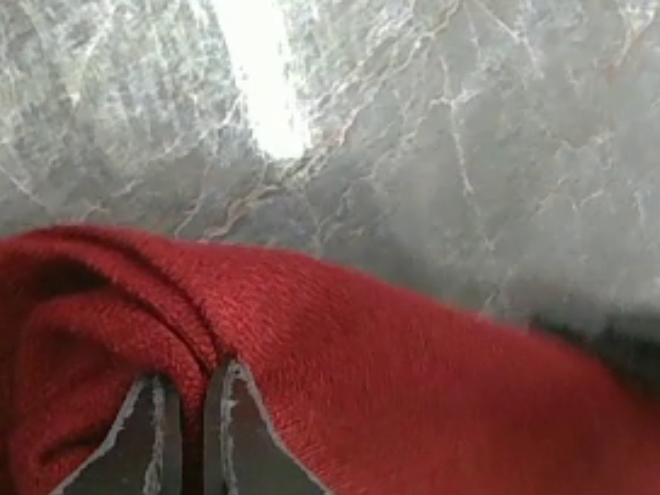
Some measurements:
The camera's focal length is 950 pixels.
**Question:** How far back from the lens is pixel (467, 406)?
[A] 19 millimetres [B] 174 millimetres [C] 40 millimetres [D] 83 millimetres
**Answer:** [B] 174 millimetres

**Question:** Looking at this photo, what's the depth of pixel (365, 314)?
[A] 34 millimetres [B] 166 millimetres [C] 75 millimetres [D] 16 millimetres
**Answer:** [B] 166 millimetres

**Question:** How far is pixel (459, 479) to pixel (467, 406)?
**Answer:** 13 millimetres

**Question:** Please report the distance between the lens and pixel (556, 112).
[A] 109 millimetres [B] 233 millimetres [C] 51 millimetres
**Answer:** [B] 233 millimetres

